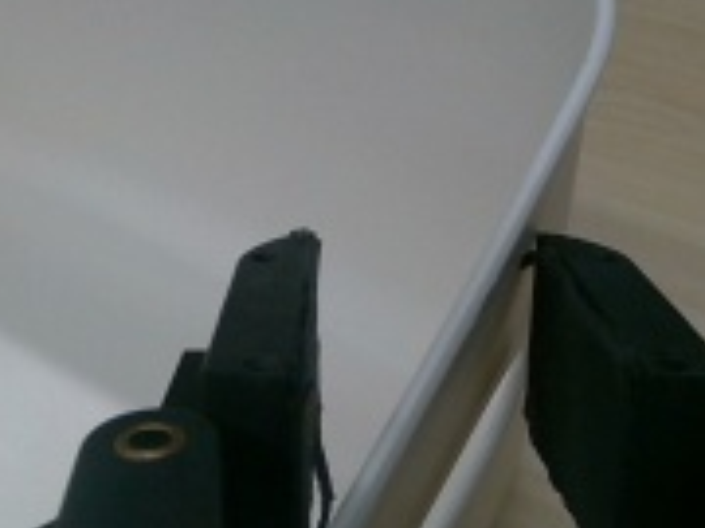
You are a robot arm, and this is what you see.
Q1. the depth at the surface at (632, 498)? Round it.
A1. 8 centimetres

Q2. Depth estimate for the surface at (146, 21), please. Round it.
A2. 22 centimetres

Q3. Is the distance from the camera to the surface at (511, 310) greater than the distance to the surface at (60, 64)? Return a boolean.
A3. false

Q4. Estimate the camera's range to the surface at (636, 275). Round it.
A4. 9 centimetres

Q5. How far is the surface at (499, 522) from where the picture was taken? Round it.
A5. 22 centimetres

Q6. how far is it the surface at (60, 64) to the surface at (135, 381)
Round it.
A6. 9 centimetres

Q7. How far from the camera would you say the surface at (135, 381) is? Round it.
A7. 24 centimetres

